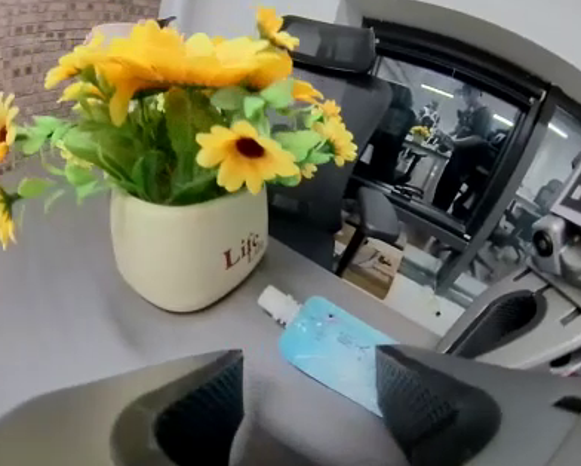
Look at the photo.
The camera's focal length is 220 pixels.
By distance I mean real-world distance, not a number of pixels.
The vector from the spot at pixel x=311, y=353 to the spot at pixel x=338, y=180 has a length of 61.4 cm.
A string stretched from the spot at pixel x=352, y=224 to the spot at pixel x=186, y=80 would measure 135.6 cm.
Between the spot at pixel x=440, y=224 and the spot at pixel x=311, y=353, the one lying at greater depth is the spot at pixel x=440, y=224.
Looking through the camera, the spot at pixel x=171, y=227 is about 11.3 cm away.
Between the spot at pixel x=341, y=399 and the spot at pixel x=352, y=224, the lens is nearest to the spot at pixel x=341, y=399.
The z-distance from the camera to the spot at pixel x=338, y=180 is 68.1 cm.
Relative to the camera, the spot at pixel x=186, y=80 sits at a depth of 8.2 cm.
